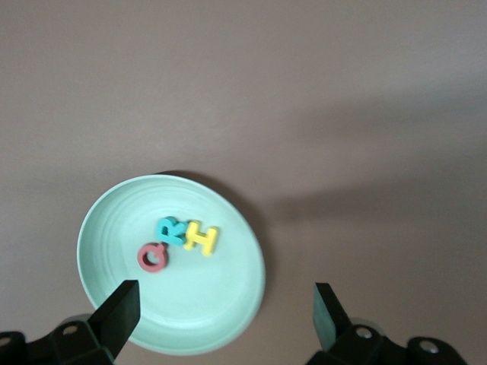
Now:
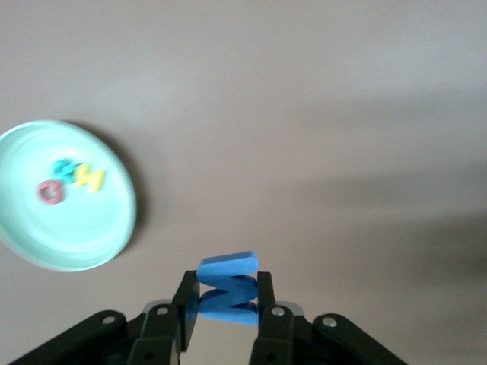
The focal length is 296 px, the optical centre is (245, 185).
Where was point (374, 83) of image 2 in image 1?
out of view
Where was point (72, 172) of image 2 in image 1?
[183, 233]
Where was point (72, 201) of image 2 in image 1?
[181, 267]
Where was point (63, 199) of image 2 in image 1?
[168, 265]
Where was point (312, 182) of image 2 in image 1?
out of view
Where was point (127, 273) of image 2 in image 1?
[246, 349]
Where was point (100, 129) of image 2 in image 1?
[211, 177]
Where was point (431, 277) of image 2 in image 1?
out of view
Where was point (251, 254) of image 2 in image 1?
moved
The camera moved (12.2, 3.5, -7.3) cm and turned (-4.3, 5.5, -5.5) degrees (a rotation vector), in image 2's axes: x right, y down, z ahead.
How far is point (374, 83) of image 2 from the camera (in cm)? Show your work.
In image 1: out of view, so can't triangulate
Depth: about 33.2 cm
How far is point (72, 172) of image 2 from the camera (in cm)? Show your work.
In image 1: (183, 233)
Lens distortion: small
Without the rotation = (183, 233) rotated by (4.3, -5.5, 5.5) degrees = (150, 204)
Shift in x = 150 - 72 = 78 px
Pixels from centre = 150 - 245 = -95 px
Depth = (focal length * move right - pixels from centre * move ahead) / shift = (296 * 12.2 - (-95) * (-7.3)) / 78 = (3611.2 - 693.5) / 78 = 2917.7 / 78 = 37.4 cm
